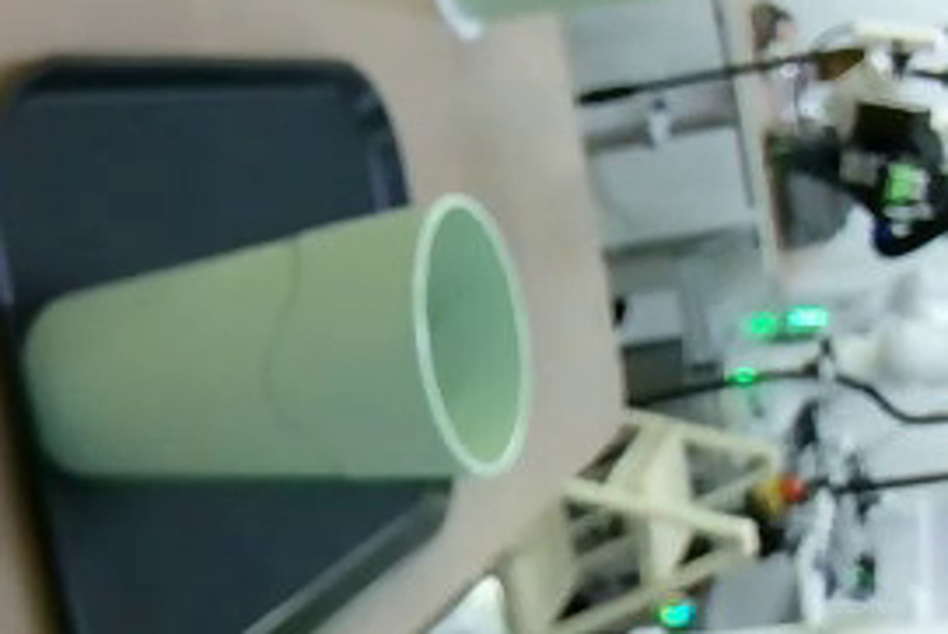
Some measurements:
Query: Which is closer to where the photo was taken from, the cup at pixel (362,345) or the black tray?
Result: cup
Query: Does the cup at pixel (362,345) fit in 10 cm of space side to side? (yes/no)
Result: Yes
Query: Roughly how long would you say the cup at pixel (362,345) is? Measure in cm. Digits only.
Result: 17.2
